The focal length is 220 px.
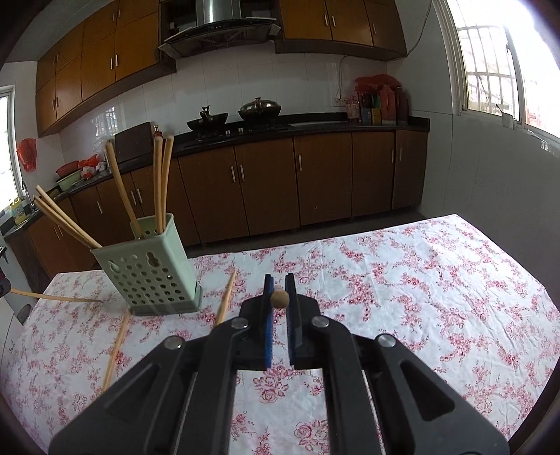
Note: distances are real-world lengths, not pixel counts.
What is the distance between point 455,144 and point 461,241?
51.72 inches

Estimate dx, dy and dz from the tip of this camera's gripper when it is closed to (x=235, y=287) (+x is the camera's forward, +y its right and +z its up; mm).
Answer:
(211, -74, -62)

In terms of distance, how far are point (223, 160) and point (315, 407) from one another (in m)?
1.34

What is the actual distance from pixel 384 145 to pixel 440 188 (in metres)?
0.62

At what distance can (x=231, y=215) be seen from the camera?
1482 millimetres

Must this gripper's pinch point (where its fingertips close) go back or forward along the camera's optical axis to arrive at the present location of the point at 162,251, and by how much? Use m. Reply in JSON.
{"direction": "forward", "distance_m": 0.105}

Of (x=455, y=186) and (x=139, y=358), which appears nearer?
(x=139, y=358)

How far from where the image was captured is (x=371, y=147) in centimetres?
136.7

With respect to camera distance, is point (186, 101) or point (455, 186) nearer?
point (455, 186)

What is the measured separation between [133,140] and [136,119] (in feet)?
0.70

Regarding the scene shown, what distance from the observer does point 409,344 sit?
0.21 metres

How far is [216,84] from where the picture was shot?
4.856ft

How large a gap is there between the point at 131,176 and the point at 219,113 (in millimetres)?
903

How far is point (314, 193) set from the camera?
4.899ft

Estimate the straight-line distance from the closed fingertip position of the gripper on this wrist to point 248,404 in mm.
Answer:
163

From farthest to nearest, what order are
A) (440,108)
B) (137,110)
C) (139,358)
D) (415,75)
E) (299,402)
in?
(137,110) > (415,75) > (440,108) > (139,358) > (299,402)

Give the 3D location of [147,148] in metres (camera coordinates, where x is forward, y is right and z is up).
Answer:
(1.565, -1.171, 0.707)

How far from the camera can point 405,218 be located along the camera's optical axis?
1.66m

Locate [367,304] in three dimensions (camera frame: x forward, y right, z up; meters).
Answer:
(0.281, 0.128, -0.110)

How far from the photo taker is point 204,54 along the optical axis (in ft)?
4.34

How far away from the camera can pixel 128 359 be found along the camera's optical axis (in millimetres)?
209

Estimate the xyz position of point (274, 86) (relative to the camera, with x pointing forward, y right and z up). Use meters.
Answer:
(1.569, -0.044, 1.227)

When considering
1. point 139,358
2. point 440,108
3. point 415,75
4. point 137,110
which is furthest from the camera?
point 137,110

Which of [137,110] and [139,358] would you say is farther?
[137,110]

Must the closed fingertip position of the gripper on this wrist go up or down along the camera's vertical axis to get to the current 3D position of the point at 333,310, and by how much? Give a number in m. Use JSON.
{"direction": "down", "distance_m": 0.080}

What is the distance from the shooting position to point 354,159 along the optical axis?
4.597ft

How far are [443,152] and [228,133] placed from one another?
1654mm
